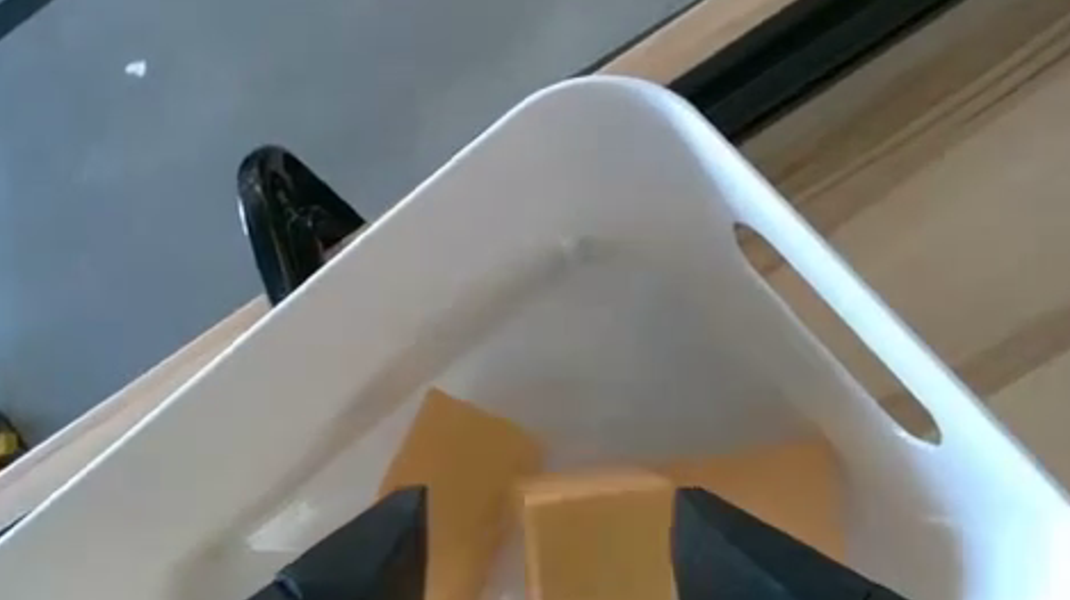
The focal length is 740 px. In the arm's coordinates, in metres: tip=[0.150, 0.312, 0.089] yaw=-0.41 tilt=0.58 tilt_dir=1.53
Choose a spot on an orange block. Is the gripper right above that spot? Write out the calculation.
Orange block: pixel (601, 548)
Going straight down, the gripper lands at: (603, 529)
Error right in the image: about -0.001 m
Error up in the image: about -0.005 m
Image right, in the arm's axes = (cos(yaw), sin(yaw)) = (cos(-0.41), sin(-0.41)) = (0.917, -0.399)
Image up, in the arm's axes = (-sin(yaw), cos(yaw)) = (0.399, 0.917)
Move = error right * image right + error up * image up = -0.001 * (0.917, -0.399) + (-0.005) * (0.399, 0.917) = (-0.003, -0.004) m
New position = tip + move = (0.150, 0.312) + (-0.003, -0.004) = (0.147, 0.308) m
Length of the move = sqrt((-0.003)^2 + (-0.004)^2) = 0.005 m
Lined up (within 0.02 m)? 0.005 < 0.02, so yes
